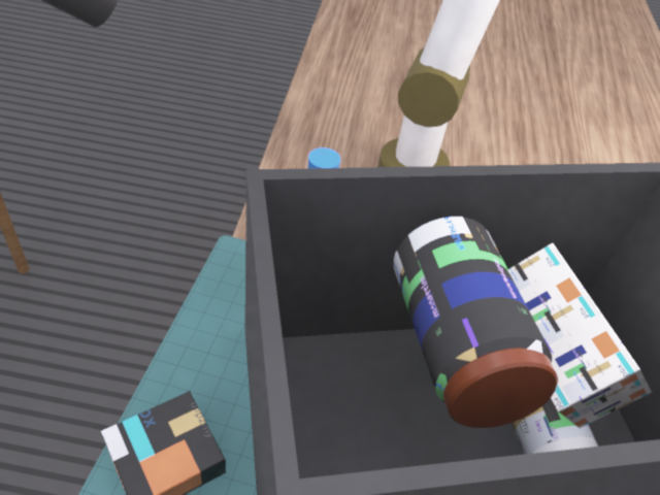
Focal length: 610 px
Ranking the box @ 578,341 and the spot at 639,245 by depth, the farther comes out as the spot at 639,245.
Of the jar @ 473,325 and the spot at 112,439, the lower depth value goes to the jar @ 473,325.
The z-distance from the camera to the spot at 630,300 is 597 millimeters.
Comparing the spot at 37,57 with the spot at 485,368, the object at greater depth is the spot at 37,57.
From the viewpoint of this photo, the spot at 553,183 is 528 millimeters away.
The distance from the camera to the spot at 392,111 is 946 millimeters.
